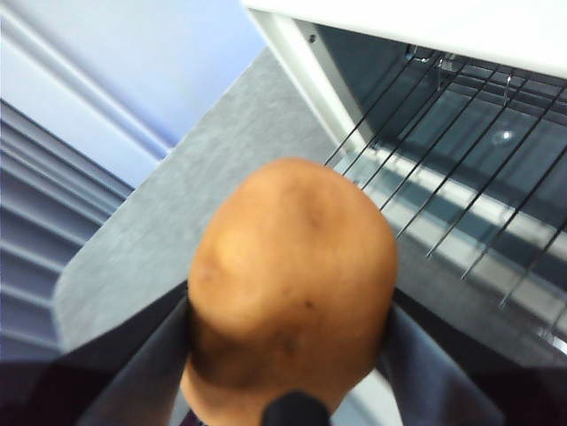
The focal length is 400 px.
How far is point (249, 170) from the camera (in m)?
0.496
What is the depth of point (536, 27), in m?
0.132
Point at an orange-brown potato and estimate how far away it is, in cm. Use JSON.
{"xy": [292, 274], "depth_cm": 9.5}
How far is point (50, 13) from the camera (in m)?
0.906
